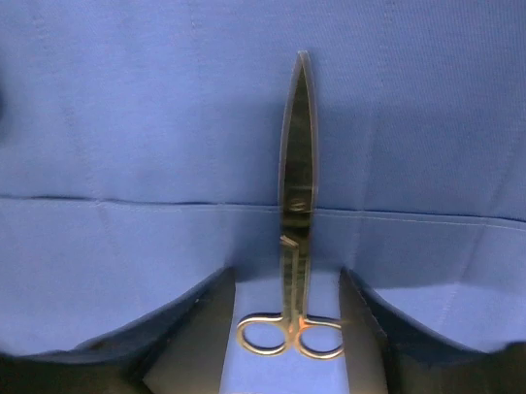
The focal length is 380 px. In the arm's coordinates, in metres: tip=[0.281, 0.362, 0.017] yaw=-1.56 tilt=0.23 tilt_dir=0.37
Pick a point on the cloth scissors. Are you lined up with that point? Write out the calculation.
Cloth scissors: at (298, 141)
Where the gripper would land: (285, 278)
Offset right in the picture ≈ 0.007 m
Offset up in the picture ≈ 0.058 m
Picture right, in the arm's axes = (cos(yaw), sin(yaw)) = (cos(-1.56), sin(-1.56)) = (0.011, -1.000)
Picture up, in the arm's axes = (-sin(yaw), cos(yaw)) = (1.000, 0.011)
Move = offset right × picture right + offset up × picture up = 0.007 × (0.011, -1.000) + 0.058 × (1.000, 0.011) = (0.058, -0.006) m
Goal = tip + move = (0.281, 0.362) + (0.058, -0.006) = (0.339, 0.356) m
Distance to move = √(0.058² + (-0.006)²) = 0.058 m
Lined up (within 0.02 m)? 0.058 ≥ 0.02, so no
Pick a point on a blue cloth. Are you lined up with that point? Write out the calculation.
Blue cloth: at (460, 196)
Where the gripper would land: (285, 278)
Offset right in the picture ≈ 0.058 m
Offset up in the picture ≈ 0.040 m
Picture right, in the arm's axes = (cos(yaw), sin(yaw)) = (cos(-1.56), sin(-1.56)) = (0.011, -1.000)
Picture up, in the arm's axes = (-sin(yaw), cos(yaw)) = (1.000, 0.011)
Move = offset right × picture right + offset up × picture up = 0.058 × (0.011, -1.000) + 0.040 × (1.000, 0.011) = (0.041, -0.058) m
Goal = tip + move = (0.281, 0.362) + (0.041, -0.058) = (0.322, 0.304) m
Distance to move = √(0.041² + (-0.058)²) = 0.071 m
Lined up (within 0.02 m)? 0.071 ≥ 0.02, so no
